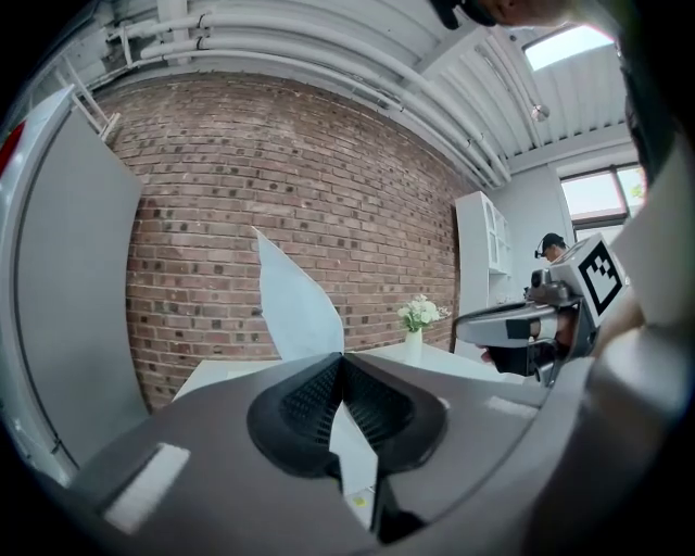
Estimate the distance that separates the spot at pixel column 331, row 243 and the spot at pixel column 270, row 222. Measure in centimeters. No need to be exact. It comes to 31 centimeters.
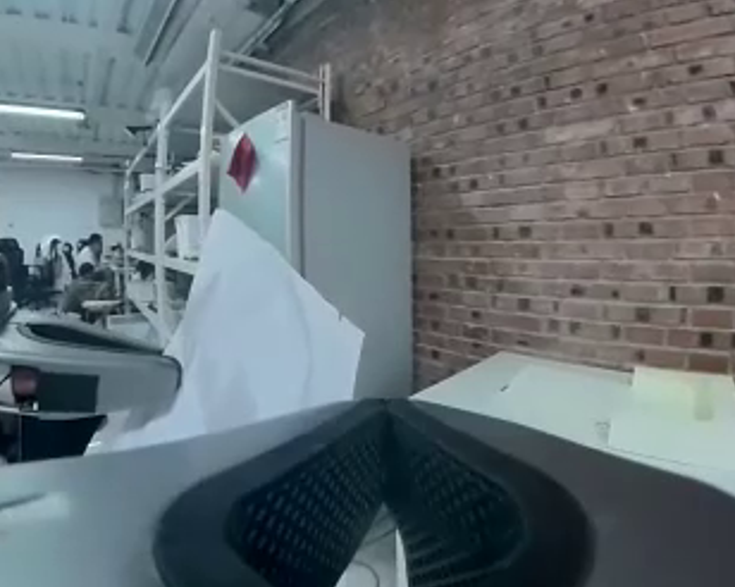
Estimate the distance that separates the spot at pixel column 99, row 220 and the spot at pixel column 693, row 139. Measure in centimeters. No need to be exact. It comes to 645 centimeters.
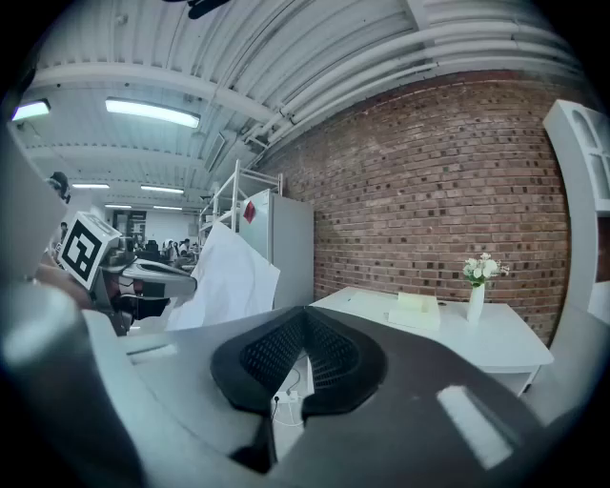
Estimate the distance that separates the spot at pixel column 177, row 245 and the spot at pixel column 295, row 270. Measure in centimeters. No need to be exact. It comes to 576 centimeters.
